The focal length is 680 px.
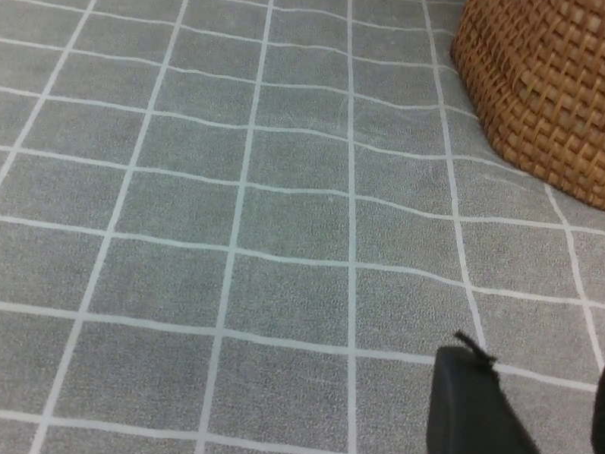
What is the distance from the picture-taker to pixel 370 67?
41.4 cm

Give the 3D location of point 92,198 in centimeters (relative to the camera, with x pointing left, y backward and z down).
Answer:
(9.1, -29.5, -1.2)

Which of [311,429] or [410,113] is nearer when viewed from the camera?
[311,429]

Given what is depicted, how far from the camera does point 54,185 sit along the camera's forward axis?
298 millimetres

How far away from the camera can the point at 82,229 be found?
0.281 metres

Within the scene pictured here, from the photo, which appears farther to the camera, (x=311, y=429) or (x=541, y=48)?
(x=541, y=48)

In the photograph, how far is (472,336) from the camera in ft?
0.901

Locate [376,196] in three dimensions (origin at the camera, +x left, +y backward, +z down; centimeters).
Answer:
(-3.5, -32.8, -1.5)

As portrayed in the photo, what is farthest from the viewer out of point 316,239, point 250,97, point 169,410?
point 250,97

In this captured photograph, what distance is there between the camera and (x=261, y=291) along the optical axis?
10.77 inches

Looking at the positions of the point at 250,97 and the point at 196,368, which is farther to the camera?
the point at 250,97

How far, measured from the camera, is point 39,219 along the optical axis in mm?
282

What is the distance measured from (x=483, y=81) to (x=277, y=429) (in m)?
0.234

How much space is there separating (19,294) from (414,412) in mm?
151

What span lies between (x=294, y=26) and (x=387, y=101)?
89 millimetres

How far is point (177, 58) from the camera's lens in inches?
15.22

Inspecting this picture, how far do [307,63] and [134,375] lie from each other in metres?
0.232

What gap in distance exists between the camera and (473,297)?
290mm

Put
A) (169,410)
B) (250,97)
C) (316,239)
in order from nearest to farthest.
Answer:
(169,410) < (316,239) < (250,97)

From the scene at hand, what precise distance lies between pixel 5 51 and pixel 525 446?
35.8 centimetres

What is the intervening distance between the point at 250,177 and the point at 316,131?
0.054 meters

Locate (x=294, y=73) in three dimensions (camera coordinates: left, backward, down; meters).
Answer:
(0.004, -0.394, -0.089)

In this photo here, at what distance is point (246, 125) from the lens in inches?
13.83
